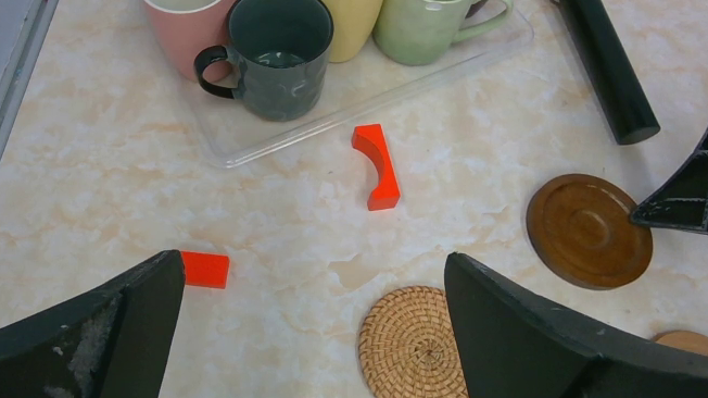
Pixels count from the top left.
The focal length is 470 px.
### left or right to line up w/ the small red block at [205, 264]?
Left.

### Is the small red block at [205, 264] beyond where the jaws end up after a 7 cm advance along their pointing direction?
Yes.

### Which way, and how far, should the hand shift sideways to be centered on the mug at [278, 20]?
Left by 3.0 cm.

### Is the paler wooden coaster at [592, 247] positioned less than 20 cm from the arm's fingertips?
No.

### How much farther forward along the gripper's pointing direction is the woven coaster at [406, 343] than the fingertips?
7.5 cm.

### How far left or right of the fingertips is the woven coaster at [406, 343]?
Right by 7.6 cm.

